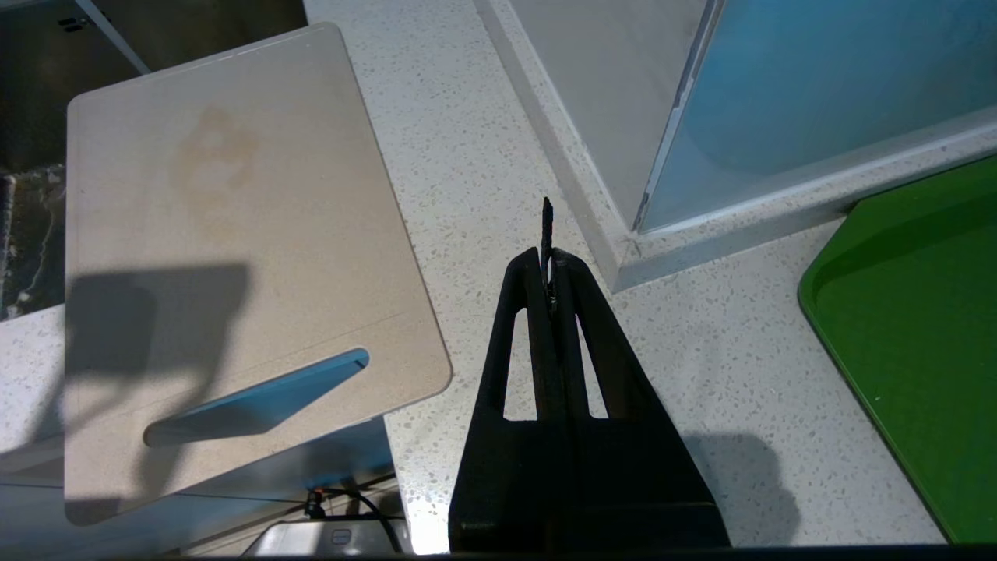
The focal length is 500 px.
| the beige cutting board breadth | 24.8 centimeters |
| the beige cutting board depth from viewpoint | 36.4 centimeters |
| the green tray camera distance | 34.0 centimeters |
